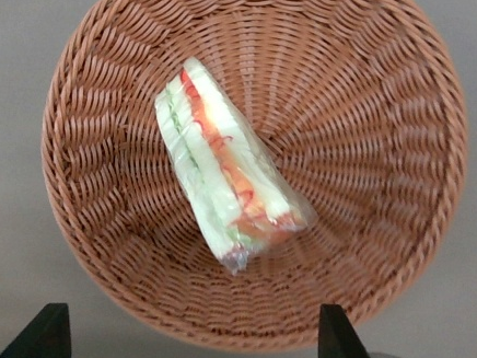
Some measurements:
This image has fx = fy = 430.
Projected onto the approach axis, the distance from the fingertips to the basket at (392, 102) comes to 17.0 cm.
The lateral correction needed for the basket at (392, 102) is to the right.
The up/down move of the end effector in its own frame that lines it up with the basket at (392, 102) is 7.9 cm up.
